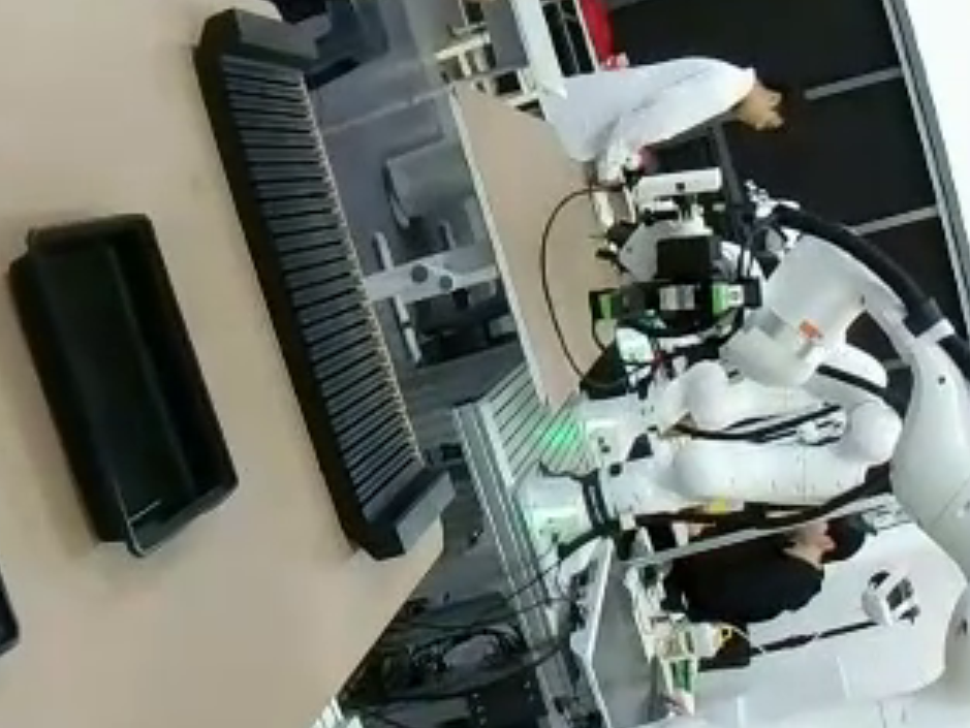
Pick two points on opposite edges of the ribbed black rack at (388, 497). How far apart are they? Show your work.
True size ≈ 48.2 cm
Edge pixels: (237, 13), (407, 547)
Apparent size = √((407 - 237)² + (547 - 13)²) = 560 px
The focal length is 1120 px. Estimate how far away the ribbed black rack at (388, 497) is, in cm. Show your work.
Distance from the camera = focal length × true size / apparent size = 1120 × 48.2 / 560 = 96.4 cm
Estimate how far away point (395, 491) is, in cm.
103.7
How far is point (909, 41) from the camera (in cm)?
466.6
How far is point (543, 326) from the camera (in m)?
1.96
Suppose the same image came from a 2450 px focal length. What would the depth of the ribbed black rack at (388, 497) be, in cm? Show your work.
Distance from the camera = focal length × true size / apparent size = 2450 × 48.2 / 560 = 210.9 cm
